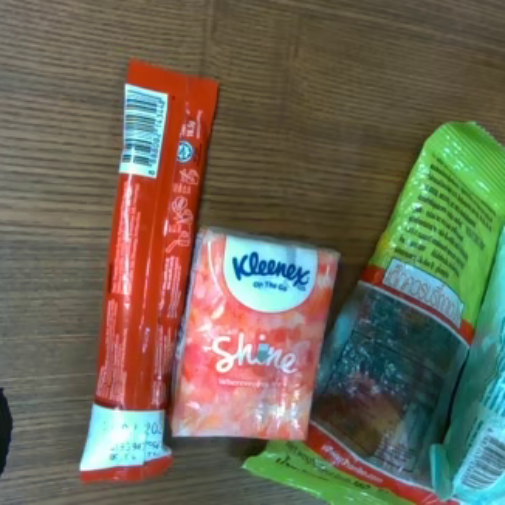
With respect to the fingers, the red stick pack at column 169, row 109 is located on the left.
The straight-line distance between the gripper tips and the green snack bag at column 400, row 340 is 126 millimetres.
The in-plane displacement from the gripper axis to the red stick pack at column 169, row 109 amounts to 34 millimetres left and 29 millimetres up.
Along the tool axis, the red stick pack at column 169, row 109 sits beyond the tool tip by 117 millimetres.
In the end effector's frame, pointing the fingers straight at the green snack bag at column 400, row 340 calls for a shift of 58 millimetres right and 60 millimetres down.
